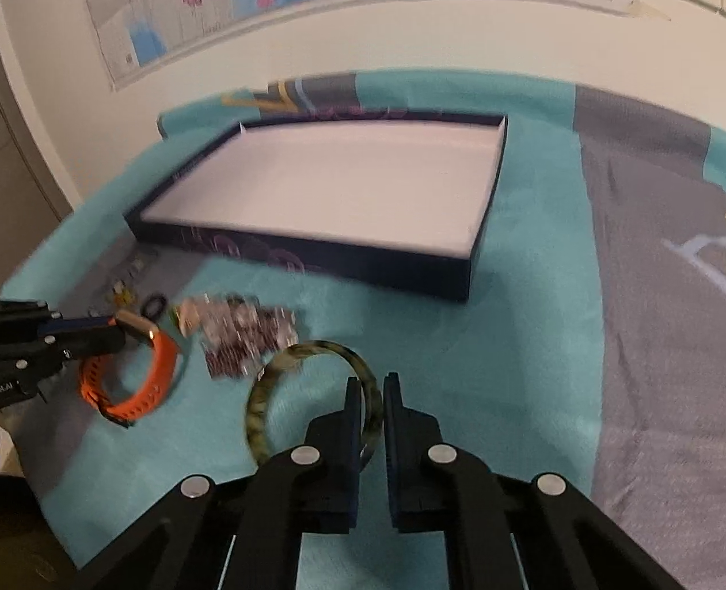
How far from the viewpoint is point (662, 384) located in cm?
11.5

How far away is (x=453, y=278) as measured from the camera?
161mm

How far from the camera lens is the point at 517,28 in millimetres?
265

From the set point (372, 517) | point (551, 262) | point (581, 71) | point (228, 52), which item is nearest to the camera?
point (372, 517)

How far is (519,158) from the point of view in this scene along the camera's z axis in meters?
0.257

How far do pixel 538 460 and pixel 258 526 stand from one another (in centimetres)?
10.7

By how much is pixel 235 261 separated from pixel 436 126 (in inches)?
8.13

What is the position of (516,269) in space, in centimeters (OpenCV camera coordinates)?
(8.4, -1.4, 18.0)

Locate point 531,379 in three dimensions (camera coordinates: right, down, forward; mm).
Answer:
(73, 36, 137)

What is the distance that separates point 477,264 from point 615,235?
0.100m

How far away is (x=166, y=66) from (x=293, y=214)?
20.56 inches

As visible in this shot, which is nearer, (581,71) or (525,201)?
(525,201)

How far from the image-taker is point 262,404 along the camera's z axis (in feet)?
0.474

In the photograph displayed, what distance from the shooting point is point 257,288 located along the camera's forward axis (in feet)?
0.688

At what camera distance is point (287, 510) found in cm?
6.0

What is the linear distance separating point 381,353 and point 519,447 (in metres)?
0.075

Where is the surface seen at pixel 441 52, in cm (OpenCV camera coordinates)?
(8.7, -27.5, 32.4)

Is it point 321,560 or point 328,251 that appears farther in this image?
point 328,251

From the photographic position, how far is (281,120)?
0.345 meters

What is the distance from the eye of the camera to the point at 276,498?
63 mm

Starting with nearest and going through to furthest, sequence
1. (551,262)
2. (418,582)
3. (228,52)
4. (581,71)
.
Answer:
(418,582) < (551,262) < (581,71) < (228,52)

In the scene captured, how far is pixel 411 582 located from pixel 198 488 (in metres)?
0.084

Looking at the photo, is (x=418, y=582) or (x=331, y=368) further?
(x=331, y=368)
